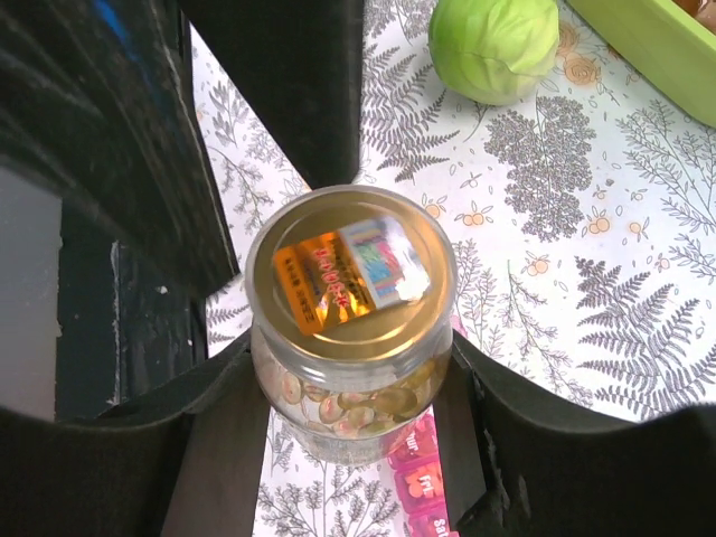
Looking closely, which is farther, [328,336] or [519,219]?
[519,219]

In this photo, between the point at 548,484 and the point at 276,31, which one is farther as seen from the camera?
the point at 276,31

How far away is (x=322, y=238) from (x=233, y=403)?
4.0cm

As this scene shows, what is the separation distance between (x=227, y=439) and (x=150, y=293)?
0.319 meters

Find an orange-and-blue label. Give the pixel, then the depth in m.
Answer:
(341, 269), 0.080 m

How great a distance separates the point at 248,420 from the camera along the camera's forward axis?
10.5 cm

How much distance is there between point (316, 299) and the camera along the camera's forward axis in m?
0.077

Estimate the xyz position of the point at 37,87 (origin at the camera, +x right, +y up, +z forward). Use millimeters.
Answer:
(-48, 28, 65)

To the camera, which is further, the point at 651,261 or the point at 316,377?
the point at 651,261

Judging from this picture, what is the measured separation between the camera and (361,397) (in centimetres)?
9.1

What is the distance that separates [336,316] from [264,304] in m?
0.013

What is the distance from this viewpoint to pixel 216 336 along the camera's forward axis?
13.88 inches

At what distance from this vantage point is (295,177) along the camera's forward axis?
15.00 inches

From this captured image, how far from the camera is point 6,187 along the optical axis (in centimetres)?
41.3

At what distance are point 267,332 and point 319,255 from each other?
0.017 m

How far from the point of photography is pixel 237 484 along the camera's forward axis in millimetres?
96

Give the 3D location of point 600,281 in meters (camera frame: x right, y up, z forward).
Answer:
(0.183, -0.006, 0.330)

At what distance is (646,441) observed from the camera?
0.135ft
